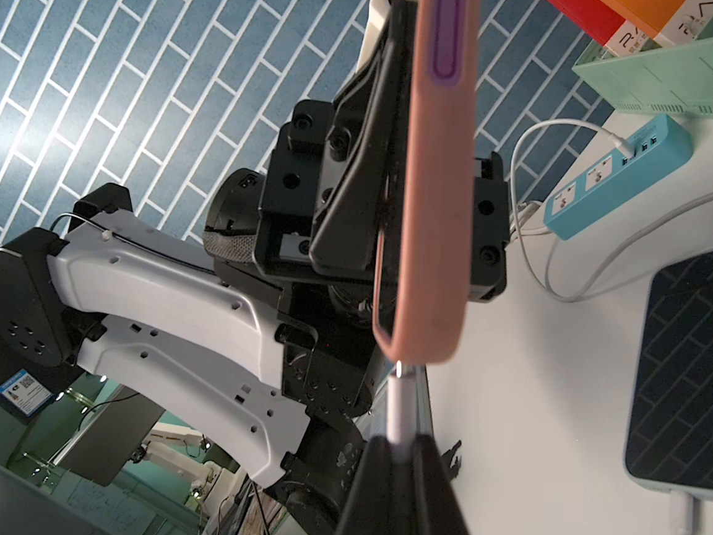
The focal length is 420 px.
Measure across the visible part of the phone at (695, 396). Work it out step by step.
Actual span ≈ 14.4 cm
Edge pixels: (695, 256), (695, 496)
Apparent span = 496 − 256 = 240 px
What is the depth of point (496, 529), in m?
0.315
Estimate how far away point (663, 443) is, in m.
0.236
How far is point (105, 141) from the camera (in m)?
0.651
